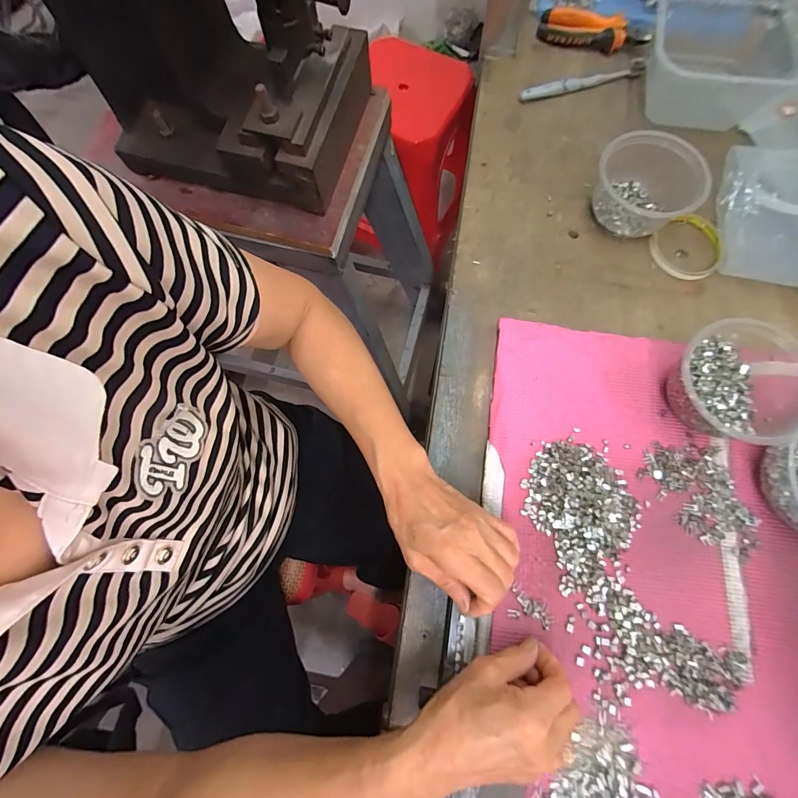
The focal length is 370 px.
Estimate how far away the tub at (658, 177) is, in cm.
43.3
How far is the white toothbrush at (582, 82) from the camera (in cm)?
51.5
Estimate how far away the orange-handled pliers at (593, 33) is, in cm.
52.9
